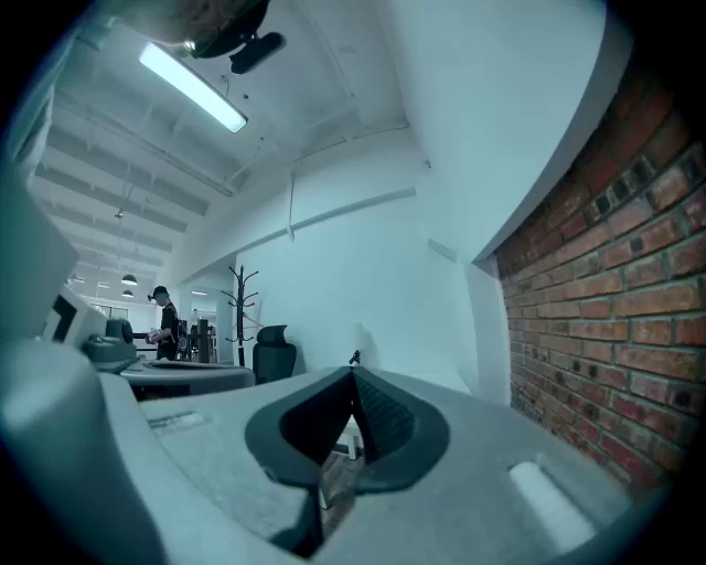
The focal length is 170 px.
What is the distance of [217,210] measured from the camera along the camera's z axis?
9.557 ft

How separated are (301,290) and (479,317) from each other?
1.462m

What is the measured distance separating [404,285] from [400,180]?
37.79 inches

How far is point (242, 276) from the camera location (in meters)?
1.619

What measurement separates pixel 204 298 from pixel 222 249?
1951 mm

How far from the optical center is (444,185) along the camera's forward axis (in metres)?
1.086

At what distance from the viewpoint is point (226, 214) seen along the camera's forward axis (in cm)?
262.9

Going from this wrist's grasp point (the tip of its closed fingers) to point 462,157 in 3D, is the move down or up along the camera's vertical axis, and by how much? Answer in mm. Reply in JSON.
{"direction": "up", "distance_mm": 698}

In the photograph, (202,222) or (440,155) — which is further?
(202,222)

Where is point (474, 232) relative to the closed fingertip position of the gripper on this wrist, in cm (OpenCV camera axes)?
(67.1, -32.3, 67.0)

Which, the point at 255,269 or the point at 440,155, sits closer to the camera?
the point at 440,155

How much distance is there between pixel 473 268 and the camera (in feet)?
3.039

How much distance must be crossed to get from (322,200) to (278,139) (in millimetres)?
1415

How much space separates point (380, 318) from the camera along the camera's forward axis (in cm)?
124.8

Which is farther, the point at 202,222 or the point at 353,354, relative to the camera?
the point at 202,222

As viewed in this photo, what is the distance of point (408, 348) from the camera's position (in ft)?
3.679

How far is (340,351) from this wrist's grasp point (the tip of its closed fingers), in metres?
1.309

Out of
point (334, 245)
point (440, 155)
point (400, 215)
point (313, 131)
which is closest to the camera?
point (440, 155)

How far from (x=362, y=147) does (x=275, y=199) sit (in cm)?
131.3

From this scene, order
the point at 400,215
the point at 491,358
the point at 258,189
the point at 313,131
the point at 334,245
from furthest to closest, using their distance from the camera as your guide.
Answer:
the point at 258,189, the point at 313,131, the point at 334,245, the point at 400,215, the point at 491,358

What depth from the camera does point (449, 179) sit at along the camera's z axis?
0.940 metres

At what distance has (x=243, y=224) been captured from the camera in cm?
223.4

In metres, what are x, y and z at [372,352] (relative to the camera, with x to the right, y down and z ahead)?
(0.146, 0.538, 1.210)

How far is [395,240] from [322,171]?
1.294 meters

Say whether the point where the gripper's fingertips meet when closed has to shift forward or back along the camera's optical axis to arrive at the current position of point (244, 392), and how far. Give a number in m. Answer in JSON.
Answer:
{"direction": "back", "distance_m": 0.043}

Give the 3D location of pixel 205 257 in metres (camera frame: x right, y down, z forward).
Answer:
(-2.880, -0.471, 2.632)

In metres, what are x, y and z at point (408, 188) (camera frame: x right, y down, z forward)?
(0.487, -0.821, 1.315)
